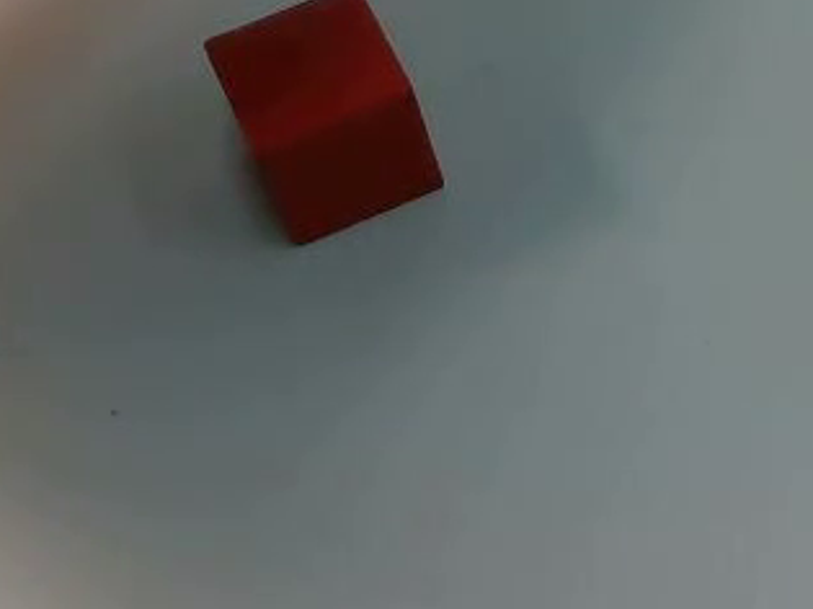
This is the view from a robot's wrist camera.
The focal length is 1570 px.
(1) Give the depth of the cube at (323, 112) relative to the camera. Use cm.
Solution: roughly 44.7 cm
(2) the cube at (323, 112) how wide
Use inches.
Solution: roughly 1.9 in
